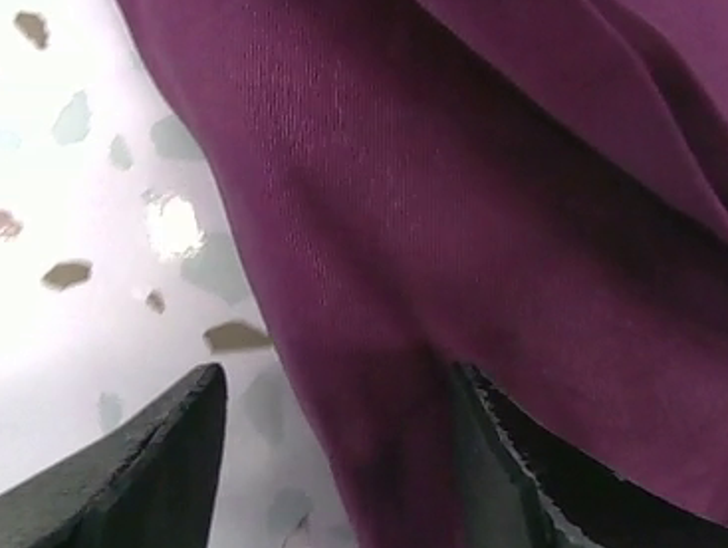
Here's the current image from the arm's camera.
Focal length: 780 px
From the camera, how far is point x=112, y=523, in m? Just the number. 0.083
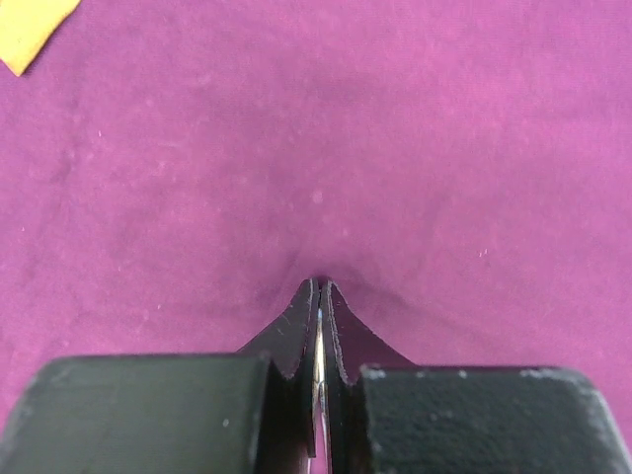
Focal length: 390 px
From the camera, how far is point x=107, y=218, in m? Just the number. 0.143
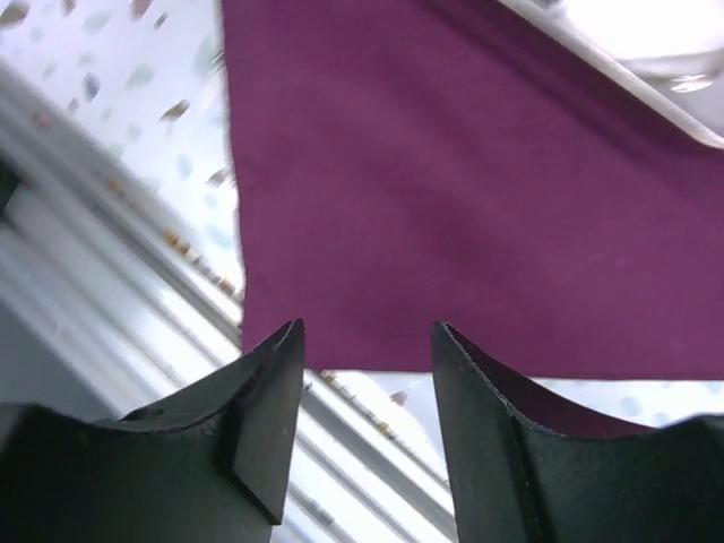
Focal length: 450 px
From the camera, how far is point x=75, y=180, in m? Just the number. 0.292
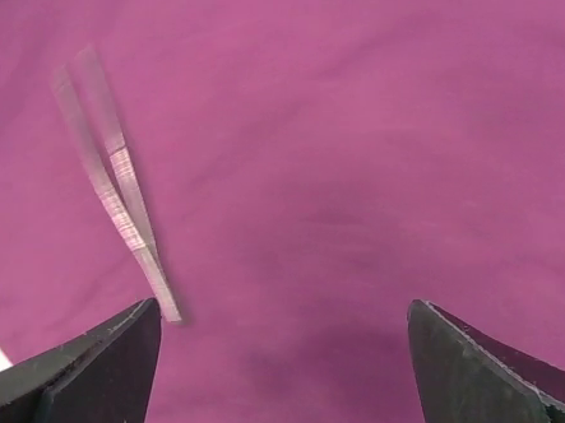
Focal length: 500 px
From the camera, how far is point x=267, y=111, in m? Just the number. 0.213
